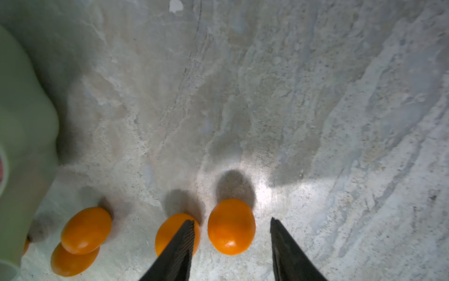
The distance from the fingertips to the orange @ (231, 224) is 0.3 cm.
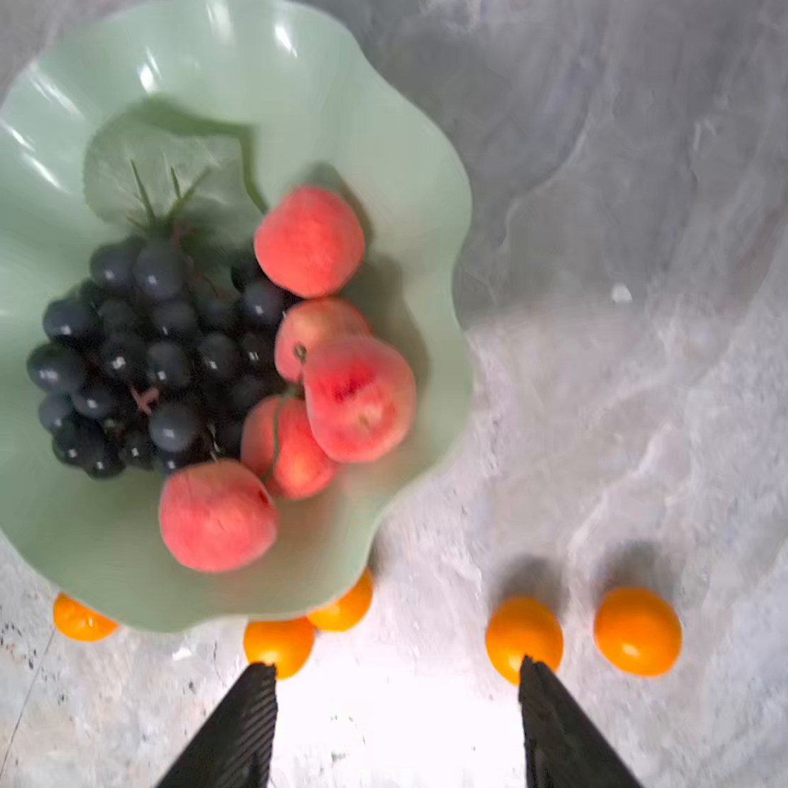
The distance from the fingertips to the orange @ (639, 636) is 13.5 cm.
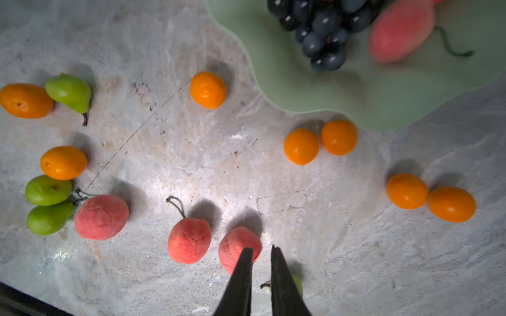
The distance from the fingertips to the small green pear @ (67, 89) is 21.7 cm.
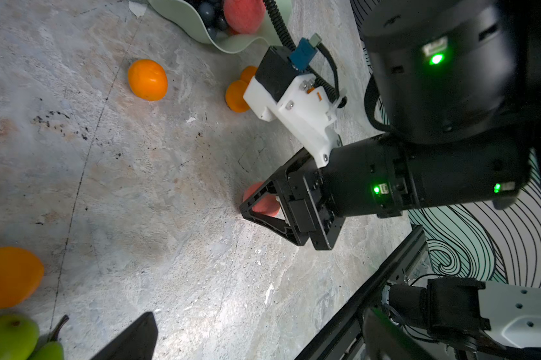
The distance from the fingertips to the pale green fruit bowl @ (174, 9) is 24.1 cm.
